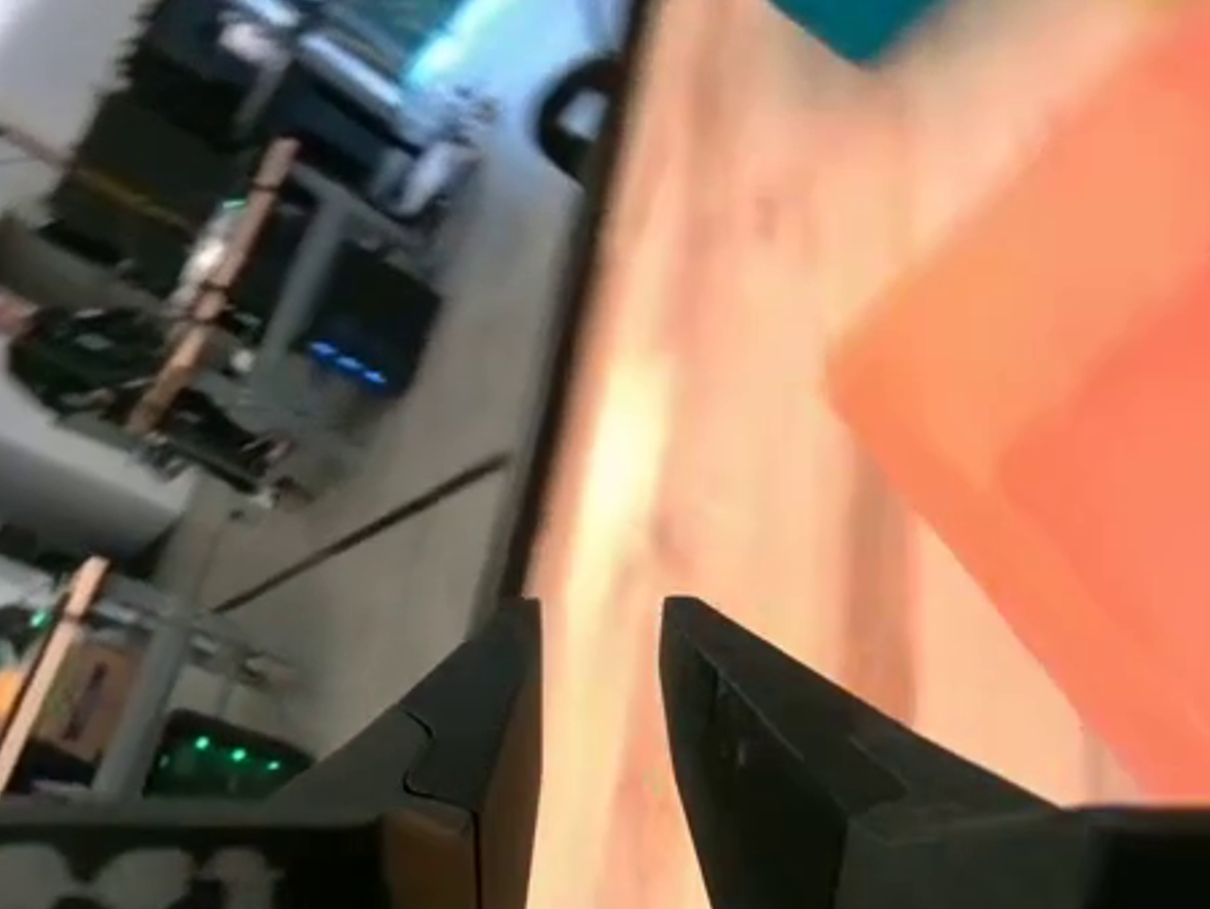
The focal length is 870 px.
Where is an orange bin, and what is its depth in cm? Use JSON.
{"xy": [1106, 385], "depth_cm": 25.4}
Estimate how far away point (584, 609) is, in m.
0.421
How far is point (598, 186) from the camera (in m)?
0.620
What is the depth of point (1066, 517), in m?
0.247
